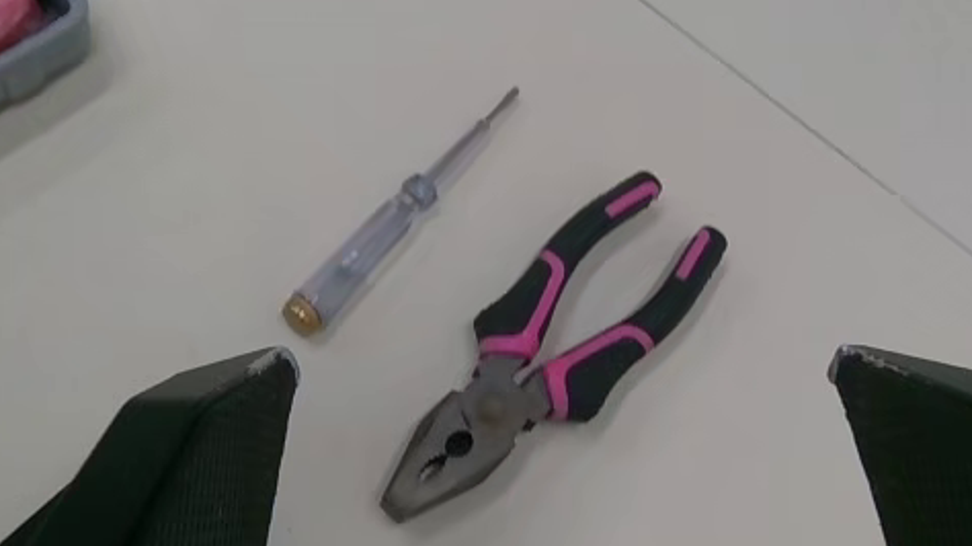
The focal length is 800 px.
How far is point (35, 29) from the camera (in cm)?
25.9
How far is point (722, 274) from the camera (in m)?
0.30
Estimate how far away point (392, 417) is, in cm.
24.8
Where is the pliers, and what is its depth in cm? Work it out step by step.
Position in the image: (462, 438)
Edge pixels: (485, 310), (596, 411)
Apparent size = sqrt((596 - 485)^2 + (411 - 310)^2) = 150 px
Physical size: about 4.8 cm
Distance = focal length * physical size / apparent size = 800 * 4.8 / 150 = 25.6 cm
